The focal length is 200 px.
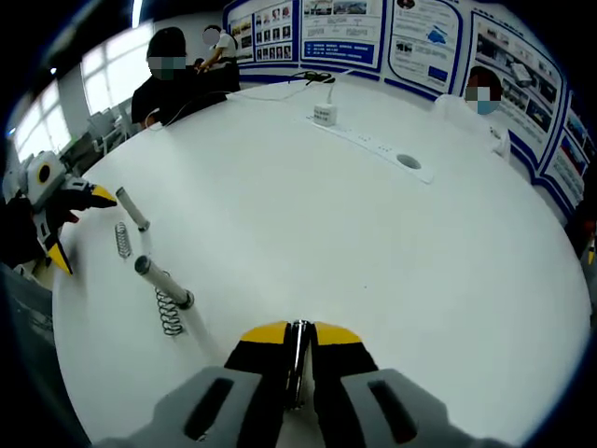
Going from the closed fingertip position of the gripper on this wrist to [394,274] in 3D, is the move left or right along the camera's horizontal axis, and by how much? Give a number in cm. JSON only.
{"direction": "right", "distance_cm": 7.0}

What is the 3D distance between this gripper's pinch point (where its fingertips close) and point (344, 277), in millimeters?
43

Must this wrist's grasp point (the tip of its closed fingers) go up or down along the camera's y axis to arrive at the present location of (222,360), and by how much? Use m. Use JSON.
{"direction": "down", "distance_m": 0.024}

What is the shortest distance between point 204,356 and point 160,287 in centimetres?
5.5

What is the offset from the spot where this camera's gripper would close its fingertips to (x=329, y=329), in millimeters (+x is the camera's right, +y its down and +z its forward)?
(11, -10, -31)

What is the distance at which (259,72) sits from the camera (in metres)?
2.557

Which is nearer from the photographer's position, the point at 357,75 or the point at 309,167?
the point at 309,167

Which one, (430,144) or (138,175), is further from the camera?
(430,144)

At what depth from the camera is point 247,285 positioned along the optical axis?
13.8 centimetres

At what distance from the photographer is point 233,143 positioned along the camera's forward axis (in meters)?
0.279

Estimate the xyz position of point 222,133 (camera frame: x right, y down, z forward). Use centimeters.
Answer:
(-14.6, -17.9, 31.0)

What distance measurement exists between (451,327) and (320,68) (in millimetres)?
2733

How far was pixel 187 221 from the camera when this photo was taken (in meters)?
0.176

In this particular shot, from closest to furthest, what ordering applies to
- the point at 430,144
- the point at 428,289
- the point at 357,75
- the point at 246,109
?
the point at 428,289 < the point at 430,144 < the point at 246,109 < the point at 357,75

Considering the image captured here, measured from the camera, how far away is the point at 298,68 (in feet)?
6.694

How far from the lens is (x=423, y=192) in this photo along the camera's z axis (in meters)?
0.209

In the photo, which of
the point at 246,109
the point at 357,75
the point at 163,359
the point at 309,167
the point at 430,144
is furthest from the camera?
the point at 357,75

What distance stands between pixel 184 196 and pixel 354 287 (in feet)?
0.678

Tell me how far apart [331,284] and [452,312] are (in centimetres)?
11.0

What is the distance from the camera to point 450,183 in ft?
0.752

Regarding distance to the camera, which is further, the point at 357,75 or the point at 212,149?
the point at 357,75

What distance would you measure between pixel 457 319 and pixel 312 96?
61.0cm

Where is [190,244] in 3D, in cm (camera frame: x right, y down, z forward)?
(-10.2, 1.2, 16.0)

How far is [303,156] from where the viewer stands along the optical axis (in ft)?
0.814

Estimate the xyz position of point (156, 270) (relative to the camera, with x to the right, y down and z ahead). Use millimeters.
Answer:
(-85, 23, 90)

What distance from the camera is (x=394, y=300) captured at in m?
0.130

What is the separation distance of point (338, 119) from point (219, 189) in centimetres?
28.1
